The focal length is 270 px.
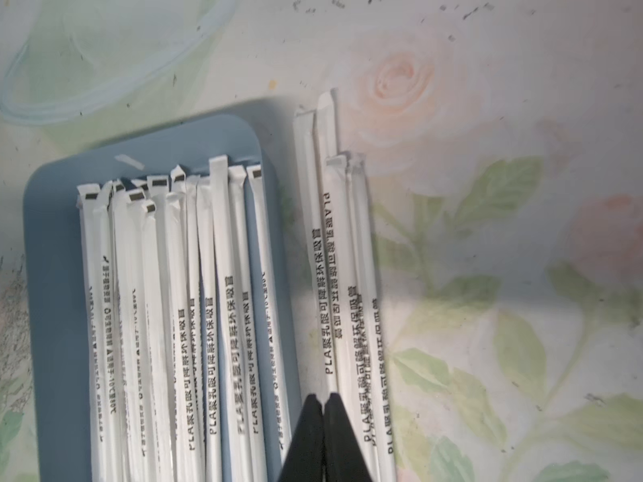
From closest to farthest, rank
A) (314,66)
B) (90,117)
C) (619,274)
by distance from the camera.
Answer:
(619,274) < (314,66) < (90,117)

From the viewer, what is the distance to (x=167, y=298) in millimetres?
202

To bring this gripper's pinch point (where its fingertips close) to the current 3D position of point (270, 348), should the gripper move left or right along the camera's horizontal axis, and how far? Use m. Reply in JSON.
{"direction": "left", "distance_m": 0.032}

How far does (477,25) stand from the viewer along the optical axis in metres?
0.18

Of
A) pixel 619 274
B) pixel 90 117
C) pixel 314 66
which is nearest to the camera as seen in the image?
pixel 619 274

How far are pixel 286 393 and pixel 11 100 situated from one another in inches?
14.58

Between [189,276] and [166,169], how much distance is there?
3.18 inches

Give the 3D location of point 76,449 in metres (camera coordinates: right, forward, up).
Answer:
(-0.184, 0.193, -0.146)

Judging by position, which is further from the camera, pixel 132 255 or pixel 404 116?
pixel 132 255

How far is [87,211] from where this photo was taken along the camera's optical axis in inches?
8.59

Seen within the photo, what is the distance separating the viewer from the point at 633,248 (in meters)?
0.15

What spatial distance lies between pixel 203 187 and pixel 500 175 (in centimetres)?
19.6

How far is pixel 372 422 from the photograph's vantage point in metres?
0.17

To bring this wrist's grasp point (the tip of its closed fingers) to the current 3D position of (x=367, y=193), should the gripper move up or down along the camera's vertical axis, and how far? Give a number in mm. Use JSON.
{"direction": "up", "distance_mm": 82}

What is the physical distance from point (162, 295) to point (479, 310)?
0.716 feet

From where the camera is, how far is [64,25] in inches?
9.87

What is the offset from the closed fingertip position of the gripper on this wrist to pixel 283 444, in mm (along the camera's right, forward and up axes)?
(-23, 83, -74)

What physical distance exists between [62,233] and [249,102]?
0.587ft

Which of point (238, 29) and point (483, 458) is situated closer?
point (483, 458)

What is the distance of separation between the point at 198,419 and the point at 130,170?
184mm

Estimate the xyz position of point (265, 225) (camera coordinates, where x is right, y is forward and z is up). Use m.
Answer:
(-0.039, 0.185, 0.010)

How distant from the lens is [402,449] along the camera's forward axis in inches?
6.57

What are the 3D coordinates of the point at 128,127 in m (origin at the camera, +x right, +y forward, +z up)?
(-0.167, 0.229, 0.091)

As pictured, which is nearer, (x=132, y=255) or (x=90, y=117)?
(x=132, y=255)

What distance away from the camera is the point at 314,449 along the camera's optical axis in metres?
0.07

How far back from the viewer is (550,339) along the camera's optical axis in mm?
159

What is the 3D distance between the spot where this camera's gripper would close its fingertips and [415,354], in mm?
100
